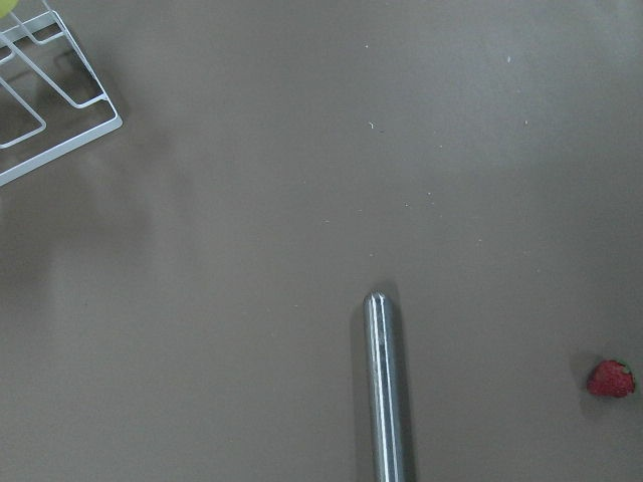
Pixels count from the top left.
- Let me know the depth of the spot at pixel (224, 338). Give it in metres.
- 0.382 metres.
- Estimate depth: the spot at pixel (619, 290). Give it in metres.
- 0.423 metres.
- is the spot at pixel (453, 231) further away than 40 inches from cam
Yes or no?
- No.
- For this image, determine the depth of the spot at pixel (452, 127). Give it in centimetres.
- 44.8 centimetres.
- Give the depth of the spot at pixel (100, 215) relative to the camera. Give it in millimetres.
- 398 millimetres.
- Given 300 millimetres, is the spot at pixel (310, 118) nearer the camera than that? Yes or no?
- No.
